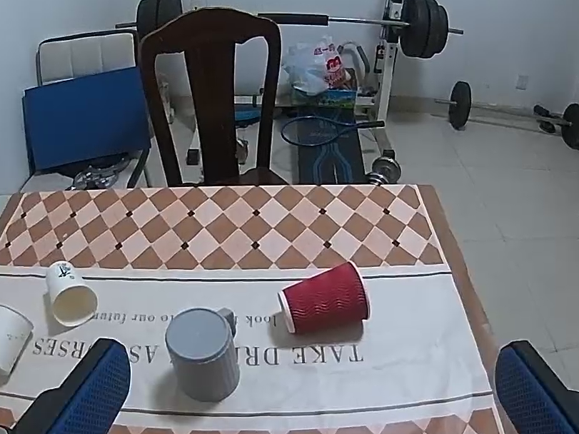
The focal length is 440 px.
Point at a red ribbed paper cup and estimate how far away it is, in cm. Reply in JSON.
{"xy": [333, 298], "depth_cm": 57.5}
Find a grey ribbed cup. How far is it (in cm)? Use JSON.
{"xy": [198, 336], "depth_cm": 48.1}
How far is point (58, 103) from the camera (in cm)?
129.6
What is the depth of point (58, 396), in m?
0.08
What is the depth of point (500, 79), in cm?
265.1
